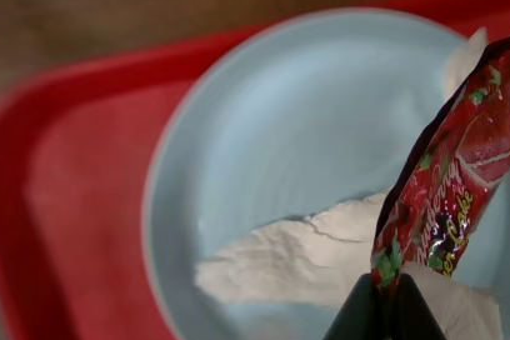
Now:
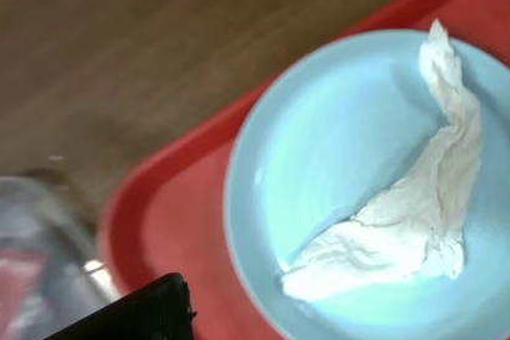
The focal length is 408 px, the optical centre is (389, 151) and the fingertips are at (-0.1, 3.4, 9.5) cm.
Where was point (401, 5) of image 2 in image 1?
out of view
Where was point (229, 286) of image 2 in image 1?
[126, 256]
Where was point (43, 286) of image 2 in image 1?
out of view
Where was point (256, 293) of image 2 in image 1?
[158, 273]
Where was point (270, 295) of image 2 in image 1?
[175, 281]
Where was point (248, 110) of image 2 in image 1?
[224, 51]
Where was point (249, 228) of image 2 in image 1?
[177, 193]
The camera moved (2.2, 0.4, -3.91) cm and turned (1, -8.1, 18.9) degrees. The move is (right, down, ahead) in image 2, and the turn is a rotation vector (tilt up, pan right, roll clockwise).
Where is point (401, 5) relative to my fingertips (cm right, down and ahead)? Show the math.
Match in image 1: out of view, so can't triangulate
Estimated depth ~ 22.8 cm
Right of the camera = (x - centre x) * depth / focal length = (401 - 389) * 22.8 / 408 = 0.7 cm
Down from the camera = (y - centre y) * depth / focal length = (5 - 151) * 22.8 / 408 = -8.2 cm
From the fingertips = (right, down, depth) - fingertips = (0.7, -8.2, 22.8) - (-0.1, 3.4, 9.5) = (0.8, -11.6, 13.3) cm
Would the fingertips close on that exact spot? no
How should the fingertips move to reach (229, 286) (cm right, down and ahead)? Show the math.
Match in image 1: (126, 256)
Lens distortion: small
Corrected for the turn = (126, 256) rotated by (-1, 8.1, -18.9) degrees = (244, 322)
Parallax in y = 322 - 286 = 36 px
Pixels from centre = 322 - 151 = 171 px
Depth = (focal length * move down - pixels from centre * move ahead) / parallax = (408 * 0.4 - 171 * (-3.91)) / 36 = (163.2 - (-668.61)) / 36 = 831.81 / 36 = 23.1 cm
Right of the camera = (x - centre x) * depth / focal length = (229 - 389) * 23.1 / 408 = -9.1 cm
Down from the camera = (y - centre y) * depth / focal length = (286 - 151) * 23.1 / 408 = 7.6 cm
From the fingertips = (right, down, depth) - fingertips = (-9.1, 7.6, 23.1) - (-0.1, 3.4, 9.5) = (-9.0, 4.2, 13.6) cm
Would the fingertips close on that exact spot? no
